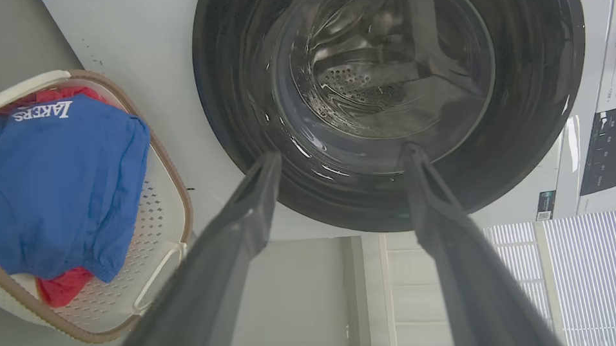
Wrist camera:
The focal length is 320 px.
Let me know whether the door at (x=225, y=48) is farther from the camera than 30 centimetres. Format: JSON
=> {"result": true}
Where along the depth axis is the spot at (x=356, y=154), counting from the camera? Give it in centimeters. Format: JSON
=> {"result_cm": 54.5}
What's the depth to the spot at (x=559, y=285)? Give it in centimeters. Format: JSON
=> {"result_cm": 140.7}
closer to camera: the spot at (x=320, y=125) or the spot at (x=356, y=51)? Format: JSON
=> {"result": "spot at (x=356, y=51)"}
